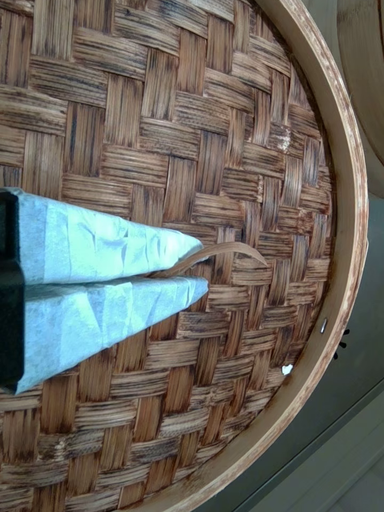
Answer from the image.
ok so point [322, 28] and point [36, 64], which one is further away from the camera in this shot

point [322, 28]

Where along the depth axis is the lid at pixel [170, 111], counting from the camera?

approximately 138 mm

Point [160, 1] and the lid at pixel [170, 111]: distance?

approximately 44 mm

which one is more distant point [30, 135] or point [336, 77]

point [336, 77]

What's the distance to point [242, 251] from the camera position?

approximately 160 mm

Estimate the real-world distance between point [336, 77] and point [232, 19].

approximately 58 mm

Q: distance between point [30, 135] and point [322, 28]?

approximately 221 mm

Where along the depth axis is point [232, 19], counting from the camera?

approximately 147 mm

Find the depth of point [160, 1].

approximately 132 mm

